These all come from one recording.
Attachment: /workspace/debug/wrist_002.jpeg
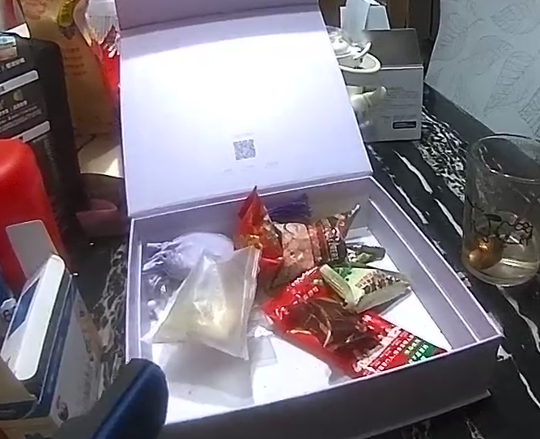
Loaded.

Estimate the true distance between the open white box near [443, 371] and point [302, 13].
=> About 410 mm, straight-line.
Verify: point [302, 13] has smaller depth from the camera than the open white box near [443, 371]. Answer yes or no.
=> no
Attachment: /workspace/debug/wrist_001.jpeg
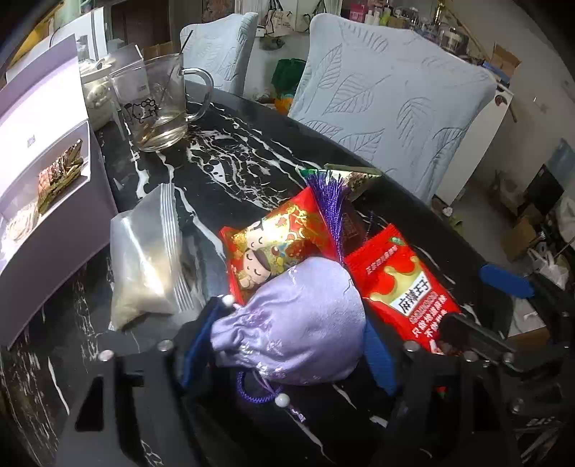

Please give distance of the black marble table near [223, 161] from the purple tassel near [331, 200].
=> roughly 127 mm
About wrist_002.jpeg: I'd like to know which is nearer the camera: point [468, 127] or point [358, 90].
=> Point [358, 90], it seems.
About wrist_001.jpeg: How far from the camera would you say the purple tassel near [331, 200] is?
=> Close to 132 mm.
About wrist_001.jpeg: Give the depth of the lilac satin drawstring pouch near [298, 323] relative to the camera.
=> Roughly 82 mm from the viewpoint.
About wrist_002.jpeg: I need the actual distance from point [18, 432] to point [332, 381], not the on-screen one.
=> Roughly 209 mm.
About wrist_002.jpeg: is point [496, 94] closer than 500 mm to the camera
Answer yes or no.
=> no
